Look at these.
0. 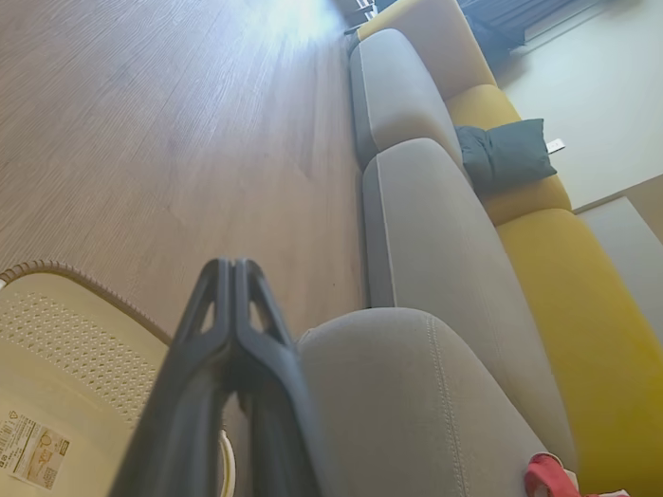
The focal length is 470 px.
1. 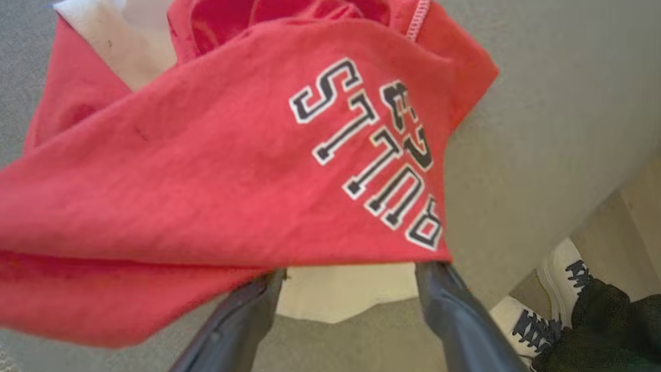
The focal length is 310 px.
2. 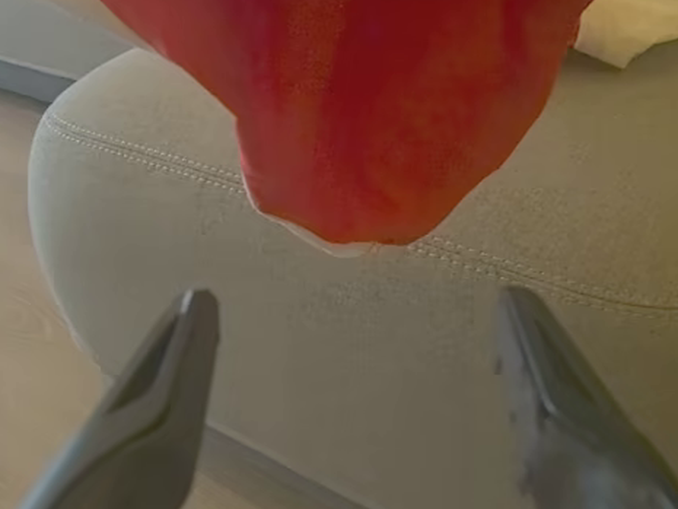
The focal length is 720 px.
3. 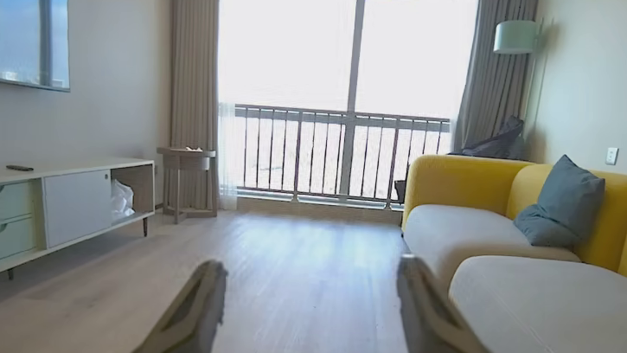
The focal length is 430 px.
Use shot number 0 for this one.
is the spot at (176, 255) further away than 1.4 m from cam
no
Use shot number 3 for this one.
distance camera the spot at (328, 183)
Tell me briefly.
The camera is 3.66 m from the spot at (328, 183).
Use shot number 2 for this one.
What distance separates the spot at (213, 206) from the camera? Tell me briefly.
Depth: 0.45 m.
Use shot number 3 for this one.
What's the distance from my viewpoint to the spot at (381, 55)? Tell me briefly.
Depth: 3.53 m.
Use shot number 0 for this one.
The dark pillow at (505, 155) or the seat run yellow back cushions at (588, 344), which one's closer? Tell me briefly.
The seat run yellow back cushions, I think.
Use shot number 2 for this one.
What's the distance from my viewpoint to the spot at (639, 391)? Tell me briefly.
It's about 0.34 m away.
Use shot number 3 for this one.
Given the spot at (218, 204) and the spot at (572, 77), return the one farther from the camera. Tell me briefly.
The spot at (218, 204), it's more distant.
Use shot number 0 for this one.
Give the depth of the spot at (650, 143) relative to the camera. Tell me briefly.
Approximately 2.36 m.
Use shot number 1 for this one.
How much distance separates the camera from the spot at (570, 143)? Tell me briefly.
That's 0.30 m.
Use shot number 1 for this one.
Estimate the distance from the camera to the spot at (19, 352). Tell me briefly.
It's about 0.19 m away.
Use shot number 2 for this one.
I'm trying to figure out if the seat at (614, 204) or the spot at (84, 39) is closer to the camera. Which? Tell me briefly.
Pretty sure it's the seat at (614, 204).
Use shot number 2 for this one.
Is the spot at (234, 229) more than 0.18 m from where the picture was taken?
yes
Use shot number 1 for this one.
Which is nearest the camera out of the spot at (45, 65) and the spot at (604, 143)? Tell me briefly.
The spot at (45, 65) is nearer.
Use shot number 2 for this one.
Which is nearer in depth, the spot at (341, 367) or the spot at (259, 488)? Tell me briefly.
The spot at (341, 367) is nearer the lens.
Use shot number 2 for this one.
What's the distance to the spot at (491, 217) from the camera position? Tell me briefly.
It's about 0.37 m away.
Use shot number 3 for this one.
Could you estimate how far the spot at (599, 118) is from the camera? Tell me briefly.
I'd estimate 2.27 m.
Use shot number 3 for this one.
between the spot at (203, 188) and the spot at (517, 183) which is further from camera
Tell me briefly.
I think the spot at (203, 188).
